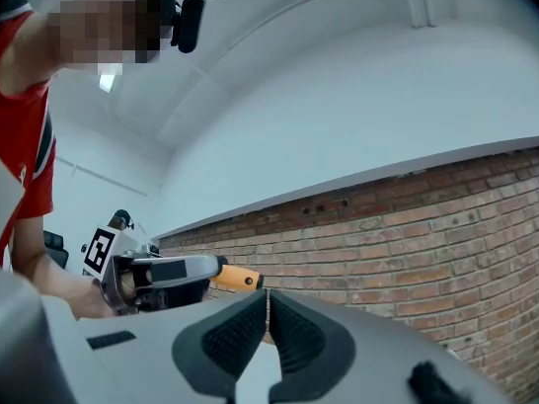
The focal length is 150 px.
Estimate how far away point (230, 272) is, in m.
0.167
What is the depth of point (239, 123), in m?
1.198
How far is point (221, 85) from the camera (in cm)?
150.1
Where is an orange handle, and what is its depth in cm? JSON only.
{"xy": [239, 280], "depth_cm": 16.3}
